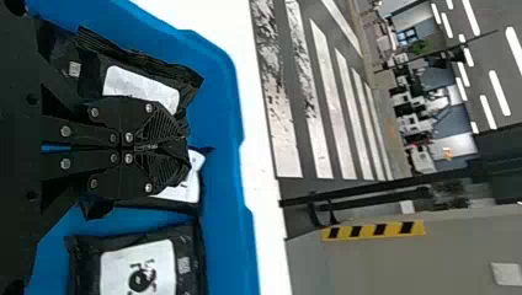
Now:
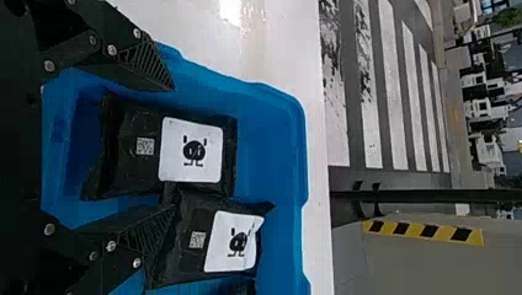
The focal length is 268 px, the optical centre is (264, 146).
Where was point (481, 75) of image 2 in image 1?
[406, 94]
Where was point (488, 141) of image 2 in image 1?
[420, 151]
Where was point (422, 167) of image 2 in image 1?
[369, 176]
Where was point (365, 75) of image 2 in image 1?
[307, 93]
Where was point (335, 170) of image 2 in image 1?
[288, 181]
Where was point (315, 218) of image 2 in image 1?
[260, 182]
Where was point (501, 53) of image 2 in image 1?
[418, 76]
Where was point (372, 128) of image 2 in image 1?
[319, 141]
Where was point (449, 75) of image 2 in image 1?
[381, 95]
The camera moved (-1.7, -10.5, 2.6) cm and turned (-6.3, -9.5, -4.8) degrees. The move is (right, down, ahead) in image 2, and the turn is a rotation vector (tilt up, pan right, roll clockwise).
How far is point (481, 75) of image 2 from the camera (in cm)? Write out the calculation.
Match in image 1: (406, 94)
Lens distortion: small
With the camera's turn undone = (406, 94) rotated by (6.3, 9.5, 4.8) degrees = (480, 71)
Parallax in y = 71 - 75 = -4 px, too small to triangulate
Estimated depth ≈ 646.5 cm
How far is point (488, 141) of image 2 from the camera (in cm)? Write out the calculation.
Match in image 1: (420, 151)
Lens distortion: small
With the camera's turn undone = (420, 151) rotated by (6.3, 9.5, 4.8) degrees = (487, 137)
Parallax in y = 137 - 141 = -4 px, too small to triangulate
Estimated depth ≈ 635.3 cm
